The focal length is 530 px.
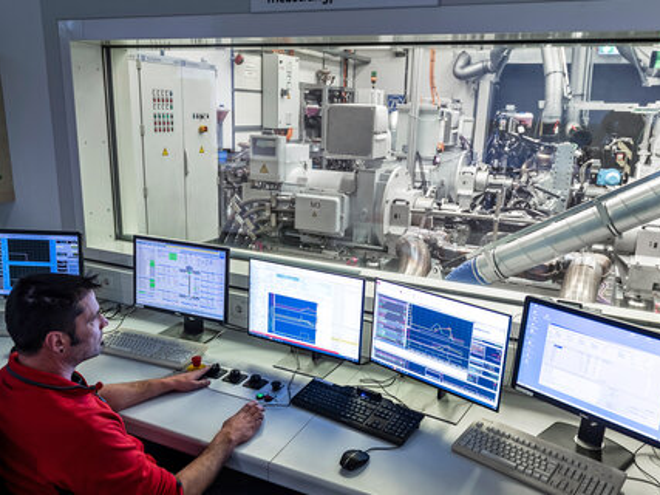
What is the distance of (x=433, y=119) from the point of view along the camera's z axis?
3.96 m

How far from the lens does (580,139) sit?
500 cm

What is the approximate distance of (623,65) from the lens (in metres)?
6.60

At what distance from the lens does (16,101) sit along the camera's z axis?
2.60 m

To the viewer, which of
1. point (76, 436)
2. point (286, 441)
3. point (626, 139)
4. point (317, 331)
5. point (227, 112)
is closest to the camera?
point (76, 436)

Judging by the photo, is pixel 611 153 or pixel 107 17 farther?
pixel 611 153

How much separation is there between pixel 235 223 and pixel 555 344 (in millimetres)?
2671

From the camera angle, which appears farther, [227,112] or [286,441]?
[227,112]

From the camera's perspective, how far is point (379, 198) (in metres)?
3.22

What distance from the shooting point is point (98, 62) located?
2523 mm

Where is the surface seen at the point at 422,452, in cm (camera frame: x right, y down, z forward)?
(26, 57, 144)

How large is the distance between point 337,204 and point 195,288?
47.5 inches

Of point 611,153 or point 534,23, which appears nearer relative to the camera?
point 534,23

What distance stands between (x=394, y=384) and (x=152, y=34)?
1663mm

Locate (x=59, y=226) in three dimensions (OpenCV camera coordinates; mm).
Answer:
(-1325, -102, 2668)

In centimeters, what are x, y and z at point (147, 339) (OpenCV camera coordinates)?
(-69, 35, 205)

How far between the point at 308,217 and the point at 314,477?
193cm

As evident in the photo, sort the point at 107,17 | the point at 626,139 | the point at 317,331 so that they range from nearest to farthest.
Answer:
the point at 317,331 → the point at 107,17 → the point at 626,139

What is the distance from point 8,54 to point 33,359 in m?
1.86

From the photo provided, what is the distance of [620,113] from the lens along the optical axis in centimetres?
516

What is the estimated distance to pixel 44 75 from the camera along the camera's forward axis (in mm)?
2488

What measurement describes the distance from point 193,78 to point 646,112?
310cm

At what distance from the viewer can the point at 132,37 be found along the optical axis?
7.27 ft
